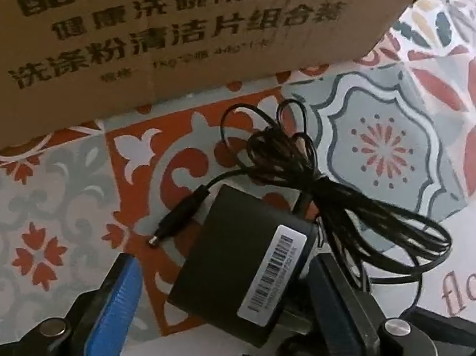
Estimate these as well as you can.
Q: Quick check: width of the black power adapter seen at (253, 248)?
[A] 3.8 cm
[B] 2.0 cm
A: A
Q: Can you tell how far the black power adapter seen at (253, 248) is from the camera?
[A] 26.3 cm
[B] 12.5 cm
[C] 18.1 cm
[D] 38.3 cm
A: B
